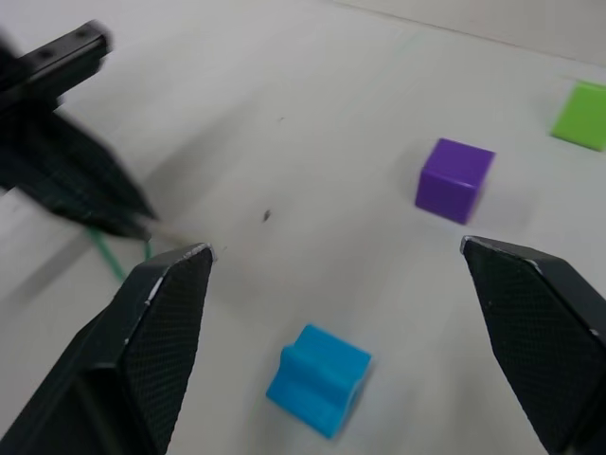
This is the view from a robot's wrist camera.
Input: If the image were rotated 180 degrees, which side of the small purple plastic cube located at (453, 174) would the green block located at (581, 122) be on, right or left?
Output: left
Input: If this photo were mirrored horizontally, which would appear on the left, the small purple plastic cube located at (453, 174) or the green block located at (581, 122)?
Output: the green block
